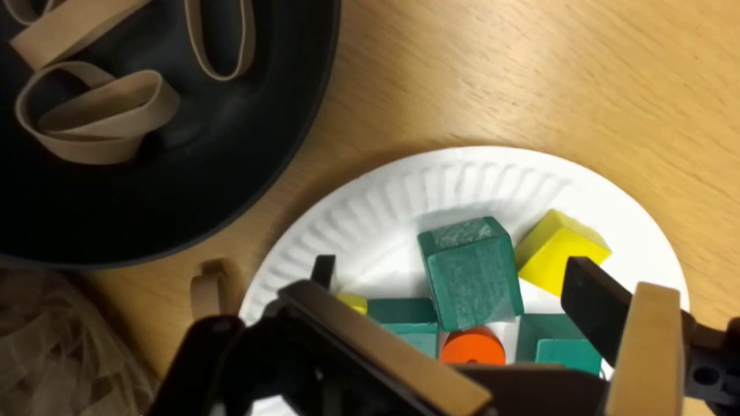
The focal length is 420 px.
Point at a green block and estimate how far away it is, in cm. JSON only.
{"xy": [466, 247], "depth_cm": 18.1}
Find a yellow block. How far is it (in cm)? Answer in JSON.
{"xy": [561, 238], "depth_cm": 18.6}
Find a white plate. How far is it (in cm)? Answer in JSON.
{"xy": [446, 186], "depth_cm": 19.1}
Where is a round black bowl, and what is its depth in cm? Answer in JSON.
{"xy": [93, 217], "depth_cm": 16.3}
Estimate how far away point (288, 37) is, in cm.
17.4
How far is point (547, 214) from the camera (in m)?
0.197
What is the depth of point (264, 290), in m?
0.198
